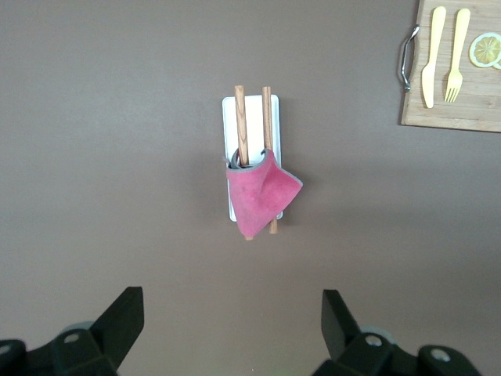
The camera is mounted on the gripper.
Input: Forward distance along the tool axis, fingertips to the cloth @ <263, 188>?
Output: I'd say 31.3 cm.
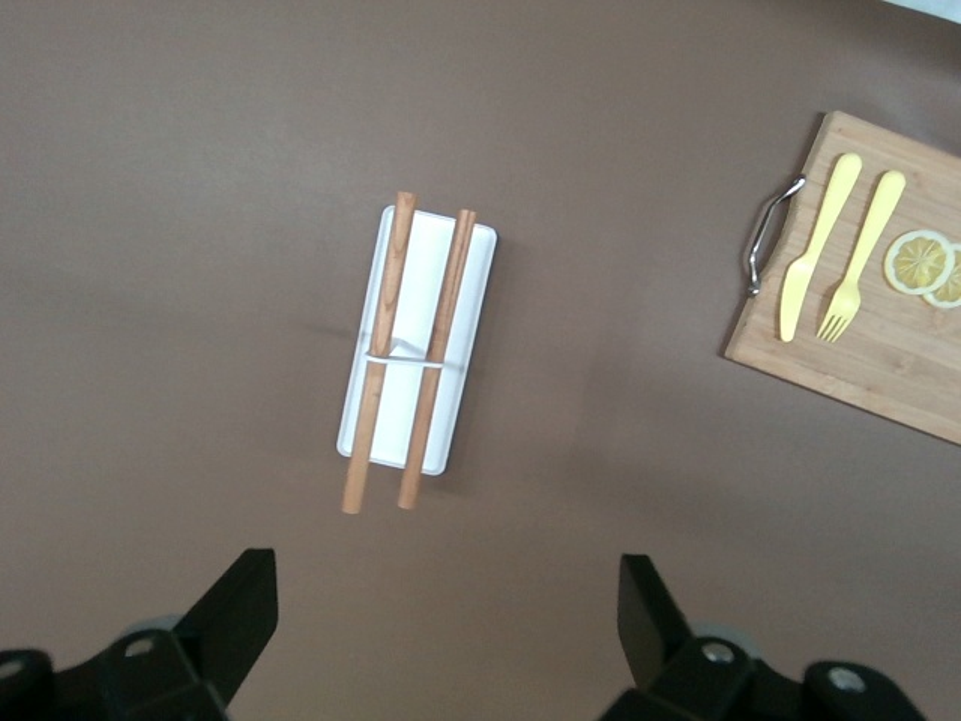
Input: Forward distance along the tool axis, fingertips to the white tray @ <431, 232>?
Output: I'd say 37.1 cm.
